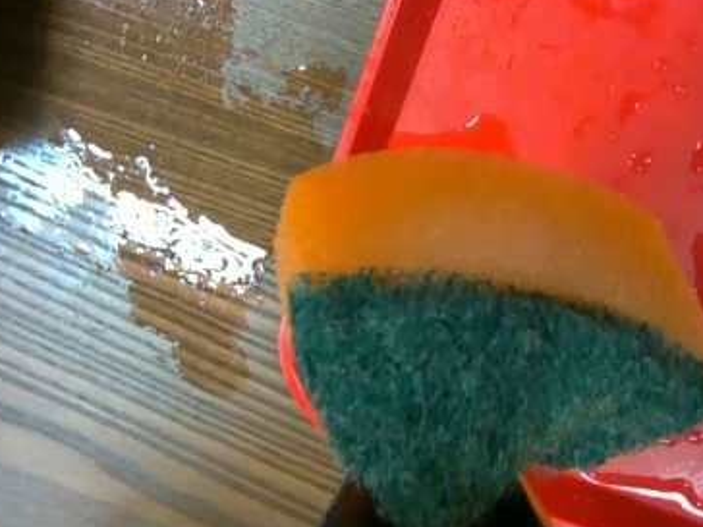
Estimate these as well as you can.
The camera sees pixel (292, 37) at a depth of 199 millimeters.
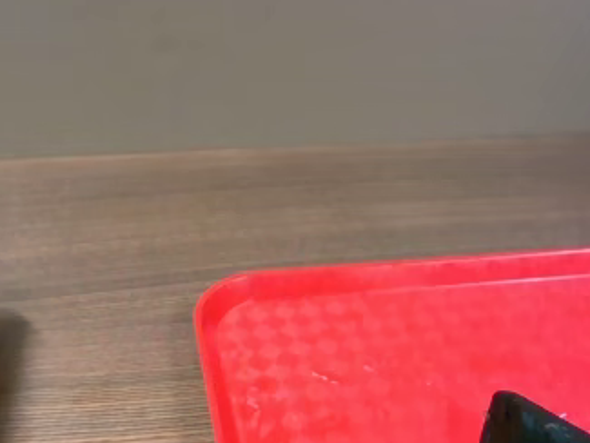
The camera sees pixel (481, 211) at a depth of 530 millimeters.
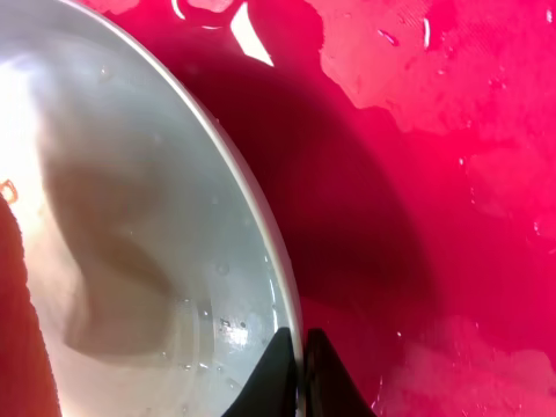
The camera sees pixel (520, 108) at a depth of 77 millimeters.
